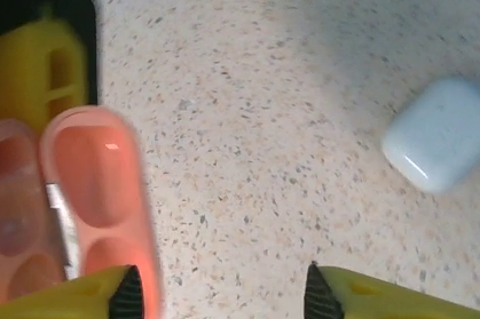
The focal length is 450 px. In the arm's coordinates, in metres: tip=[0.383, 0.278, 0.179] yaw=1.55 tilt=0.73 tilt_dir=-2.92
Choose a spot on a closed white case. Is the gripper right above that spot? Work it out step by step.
Closed white case: at (443, 133)
Where the gripper would land: (284, 254)
Offset right in the image: about 0.085 m
Offset up in the image: about 0.060 m
Image right, in the arm's axes = (cos(yaw), sin(yaw)) = (cos(1.55), sin(1.55)) = (0.021, 1.000)
Image up, in the arm's axes = (-sin(yaw), cos(yaw)) = (-1.000, 0.021)
Move = offset right * image right + offset up * image up = 0.085 * (0.021, 1.000) + 0.060 * (-1.000, 0.021) = (-0.058, 0.086) m
Target = tip + move = (0.383, 0.278) + (-0.058, 0.086) = (0.325, 0.364) m
Distance to move = sqrt((-0.058)^2 + 0.086^2) = 0.104 m
Lined up (within 0.02 m)? 0.104 >= 0.02, so no
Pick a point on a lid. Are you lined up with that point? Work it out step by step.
Lid: at (92, 188)
Where the gripper would land: (284, 254)
Offset right in the image: about -0.031 m
Offset up in the image: about 0.021 m
Image right, in the arm's axes = (cos(yaw), sin(yaw)) = (cos(1.55), sin(1.55)) = (0.021, 1.000)
Image up, in the arm's axes = (-sin(yaw), cos(yaw)) = (-1.000, 0.021)
Move = offset right * image right + offset up * image up = -0.031 * (0.021, 1.000) + 0.021 * (-1.000, 0.021) = (-0.022, -0.031) m
Target = tip + move = (0.383, 0.278) + (-0.022, -0.031) = (0.361, 0.247) m
Distance to move = sqrt((-0.022)^2 + (-0.031)^2) = 0.038 m
Lined up (within 0.02 m)? 0.038 >= 0.02, so no
